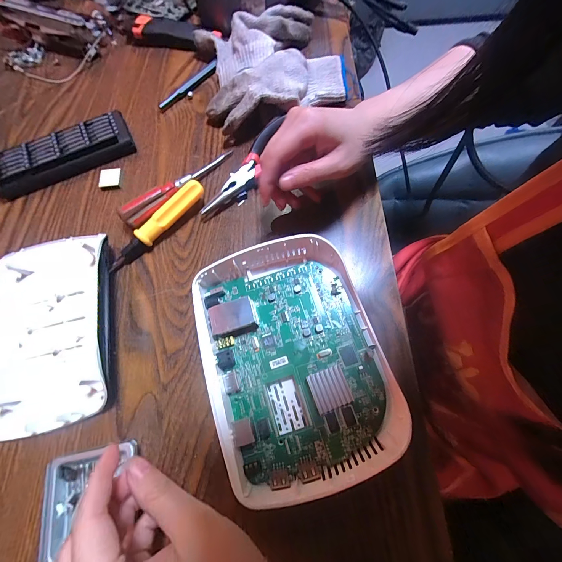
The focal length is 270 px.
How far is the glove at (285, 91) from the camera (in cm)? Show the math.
Edge pixels: (206, 109), (344, 66)
Real span parallel to the image plane ≈ 17.6 cm
Span in the image = √((344 − 206)² + (109 − 66)²) = 145 px
Distance = focal length × real span / span in the image = 270 × 17.6 / 145 = 32.8 cm
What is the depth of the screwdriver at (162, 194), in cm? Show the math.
Edge pixels: (130, 227), (230, 150)
Real span parallel to the image plane ≈ 13.9 cm
Span in the image = √((230 − 130)² + (227 − 150)²) = 126 px
Distance = focal length × real span / span in the image = 270 × 13.9 / 126 = 29.8 cm
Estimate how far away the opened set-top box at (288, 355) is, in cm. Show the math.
Edge pixels: (267, 241), (333, 494)
Real span parallel to the image plane ≈ 21.3 cm
Span in the image = √((333 − 267)² + (494 − 241)²) = 261 px
Distance = focal length × real span / span in the image = 270 × 21.3 / 261 = 22.0 cm
